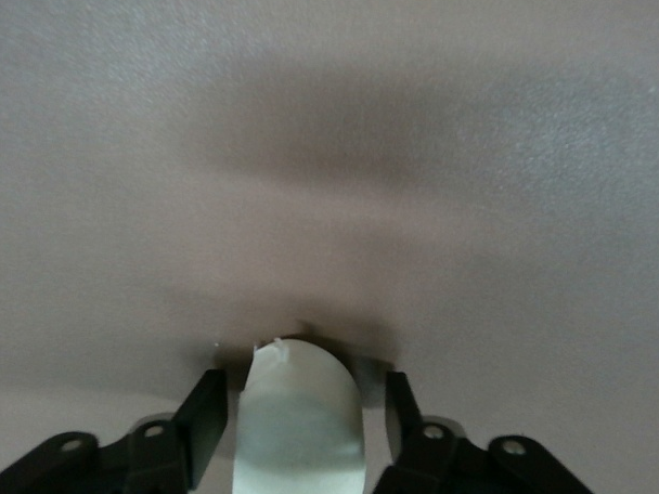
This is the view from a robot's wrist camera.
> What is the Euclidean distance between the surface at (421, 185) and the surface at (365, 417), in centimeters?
They're about 9 cm apart.
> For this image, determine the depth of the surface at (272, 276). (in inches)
The depth is 5 in.
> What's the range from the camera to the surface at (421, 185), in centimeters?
13 cm from the camera.
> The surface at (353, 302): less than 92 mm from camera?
No
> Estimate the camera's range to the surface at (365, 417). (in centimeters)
Looks like 16 cm.
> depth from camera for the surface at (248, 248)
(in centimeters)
Approximately 13 cm.
